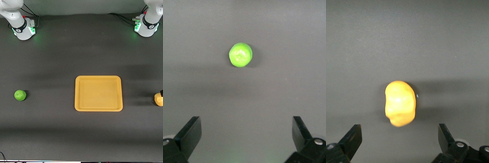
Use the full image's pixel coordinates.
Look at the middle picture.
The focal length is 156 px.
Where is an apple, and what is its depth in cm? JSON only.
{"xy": [241, 54], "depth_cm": 47.4}
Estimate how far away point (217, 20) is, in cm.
52.0
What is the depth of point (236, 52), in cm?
47.4
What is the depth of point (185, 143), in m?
0.120
